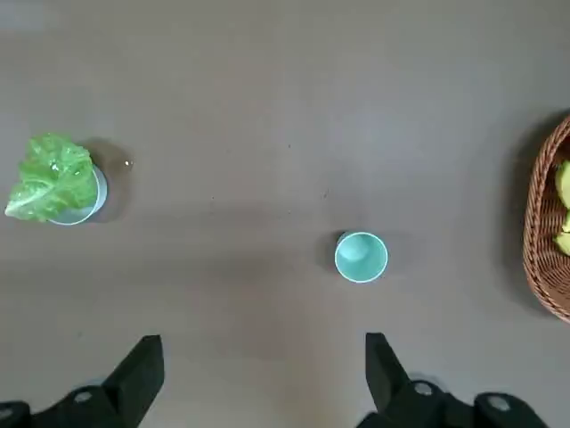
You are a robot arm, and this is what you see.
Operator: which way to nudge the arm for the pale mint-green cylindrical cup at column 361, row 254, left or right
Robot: I'd say right.
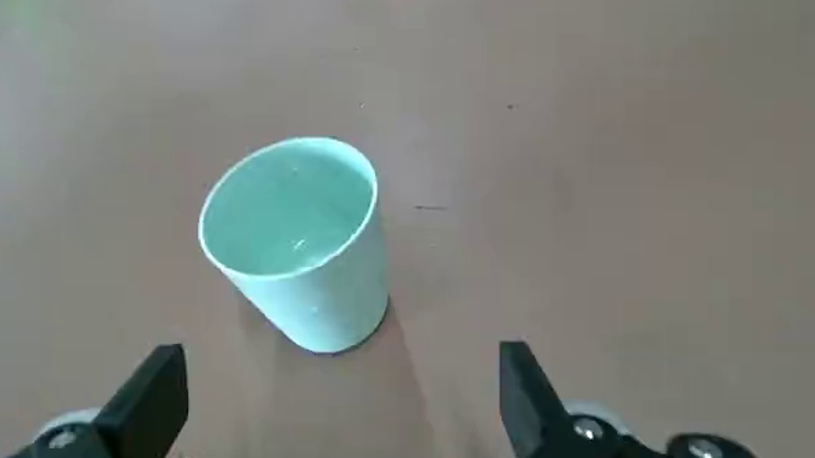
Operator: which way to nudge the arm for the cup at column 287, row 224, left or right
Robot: I'd say left.
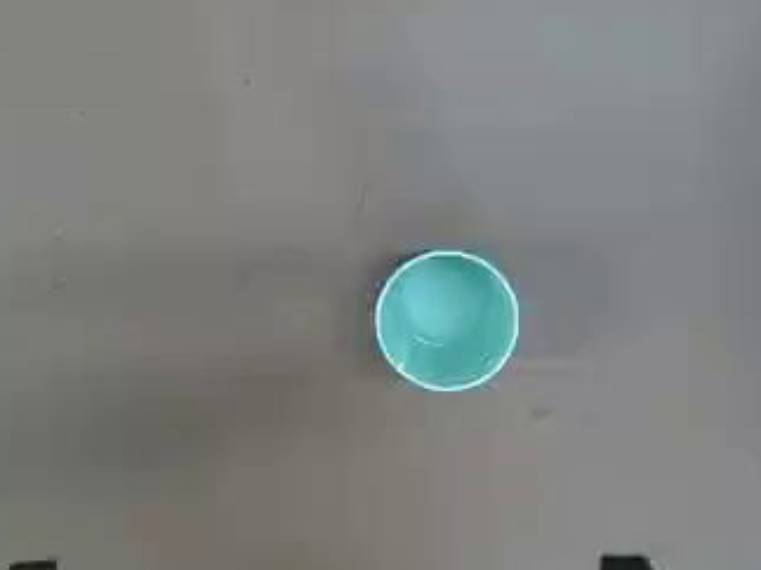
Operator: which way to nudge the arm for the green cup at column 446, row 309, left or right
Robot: I'd say right.
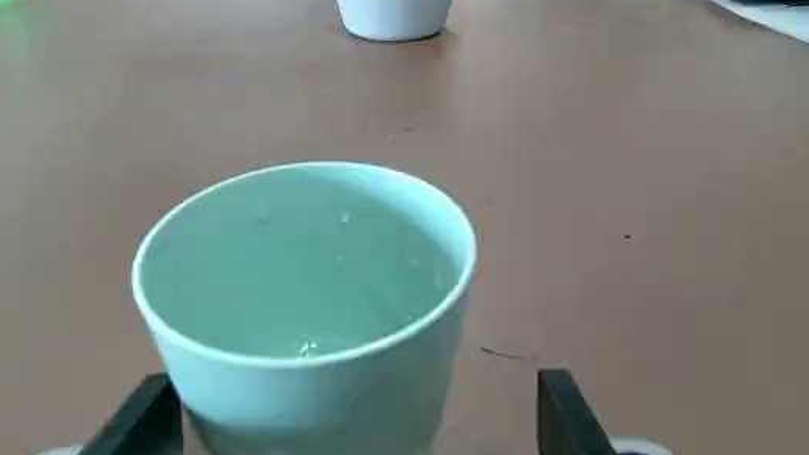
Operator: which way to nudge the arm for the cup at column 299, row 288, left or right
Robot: I'd say left.
